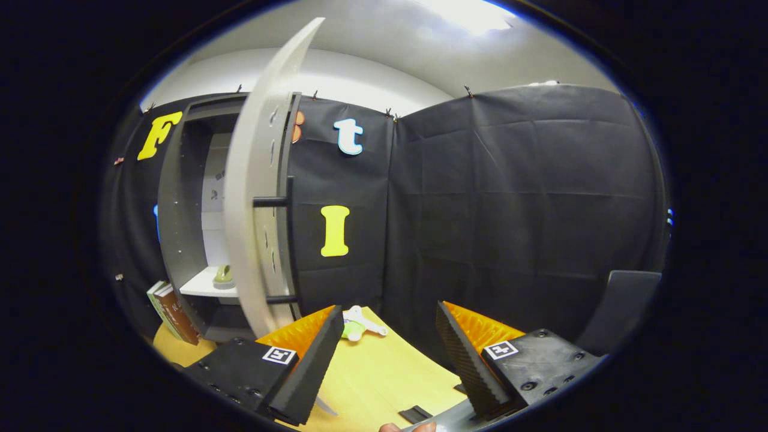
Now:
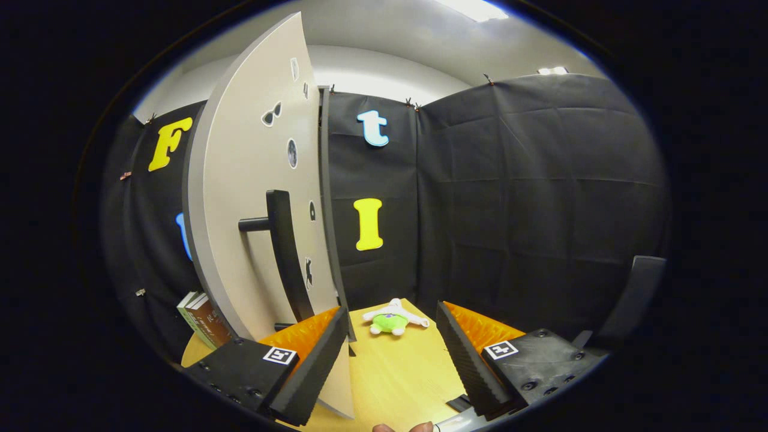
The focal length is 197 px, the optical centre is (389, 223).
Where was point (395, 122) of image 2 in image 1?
[372, 132]
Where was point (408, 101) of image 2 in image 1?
[388, 111]
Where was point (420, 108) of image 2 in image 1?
[398, 119]
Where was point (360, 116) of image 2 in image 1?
[336, 124]
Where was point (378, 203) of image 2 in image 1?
[345, 210]
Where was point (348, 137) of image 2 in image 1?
[323, 143]
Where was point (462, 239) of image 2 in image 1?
[427, 251]
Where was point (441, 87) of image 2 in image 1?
[424, 98]
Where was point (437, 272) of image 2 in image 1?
[401, 283]
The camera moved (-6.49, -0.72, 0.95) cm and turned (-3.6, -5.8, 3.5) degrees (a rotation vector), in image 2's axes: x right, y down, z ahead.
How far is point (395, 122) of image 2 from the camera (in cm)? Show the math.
Same point in image 1: (372, 132)
Lens distortion: too large to triangulate
Depth ~ 89.7 cm
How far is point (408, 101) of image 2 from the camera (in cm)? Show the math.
Same point in image 1: (388, 111)
Lens distortion: too large to triangulate
Depth ~ 93.7 cm
